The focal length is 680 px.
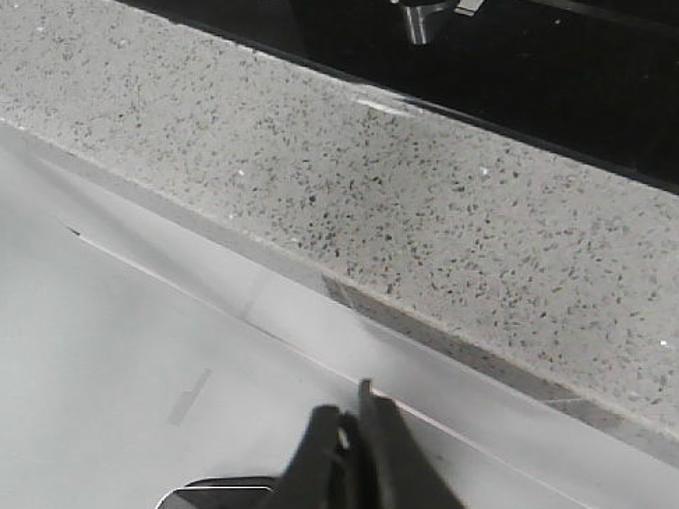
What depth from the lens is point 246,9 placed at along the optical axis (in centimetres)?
34.6

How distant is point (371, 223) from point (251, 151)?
0.227ft

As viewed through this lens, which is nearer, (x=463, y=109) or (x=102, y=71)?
(x=463, y=109)

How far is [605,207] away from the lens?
268 millimetres

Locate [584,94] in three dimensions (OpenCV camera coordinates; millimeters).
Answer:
(100, -66, 284)

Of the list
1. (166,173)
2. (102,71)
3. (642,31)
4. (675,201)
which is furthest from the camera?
(102,71)

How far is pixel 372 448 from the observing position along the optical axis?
0.09m

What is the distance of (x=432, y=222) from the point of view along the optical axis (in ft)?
0.92

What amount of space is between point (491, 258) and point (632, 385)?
0.223 ft

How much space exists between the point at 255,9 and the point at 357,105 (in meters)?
0.08

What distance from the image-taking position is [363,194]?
0.29m

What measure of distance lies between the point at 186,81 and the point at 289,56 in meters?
0.05

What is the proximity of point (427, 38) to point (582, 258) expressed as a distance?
12.4 cm

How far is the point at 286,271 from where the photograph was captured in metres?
0.31

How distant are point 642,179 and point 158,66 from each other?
23.2cm

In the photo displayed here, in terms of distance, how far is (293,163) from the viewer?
0.31m

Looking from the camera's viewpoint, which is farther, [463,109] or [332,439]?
[463,109]

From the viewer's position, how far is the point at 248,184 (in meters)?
0.31

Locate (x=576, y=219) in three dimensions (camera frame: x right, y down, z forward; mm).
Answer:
(92, -14, 268)

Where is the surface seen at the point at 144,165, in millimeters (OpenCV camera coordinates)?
(-91, -42, 323)

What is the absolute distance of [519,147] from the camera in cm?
28.7

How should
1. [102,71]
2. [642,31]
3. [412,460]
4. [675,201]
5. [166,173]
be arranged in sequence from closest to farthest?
[412,460], [675,201], [642,31], [166,173], [102,71]
